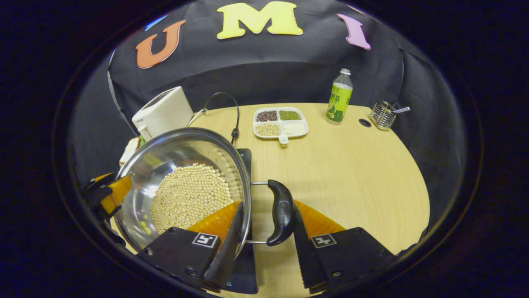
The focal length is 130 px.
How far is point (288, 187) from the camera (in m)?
0.266
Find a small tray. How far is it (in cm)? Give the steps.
Position in the image: (285, 123)
Edges: (253, 125), (307, 125)
Apparent size = 307 − 253 = 54 px
Actual size ≈ 16.2 cm
Distance from the camera = focal length × actual size / apparent size = 130 × 16.2 / 54 = 39.0 cm
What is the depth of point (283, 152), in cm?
32.9
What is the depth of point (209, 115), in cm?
46.6
